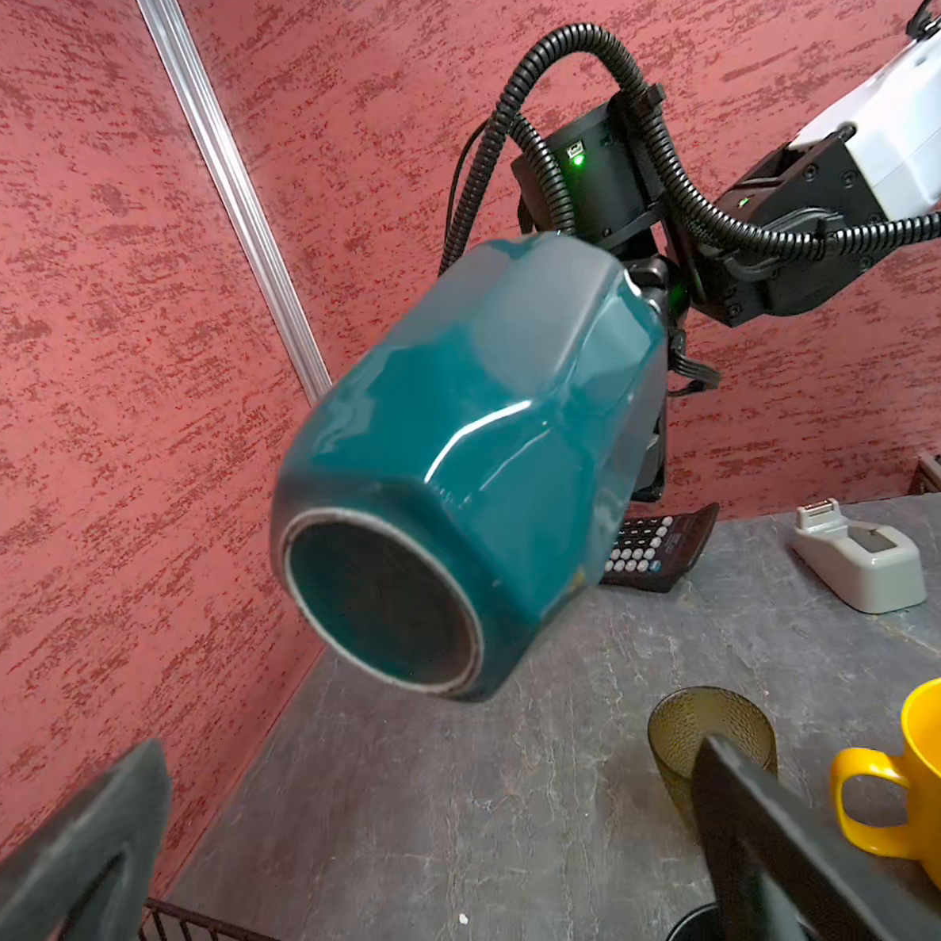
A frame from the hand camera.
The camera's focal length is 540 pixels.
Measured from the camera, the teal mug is 0.096 metres away.
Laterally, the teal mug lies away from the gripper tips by 0.006 metres to the right.
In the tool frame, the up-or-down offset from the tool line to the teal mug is 0.044 metres up.
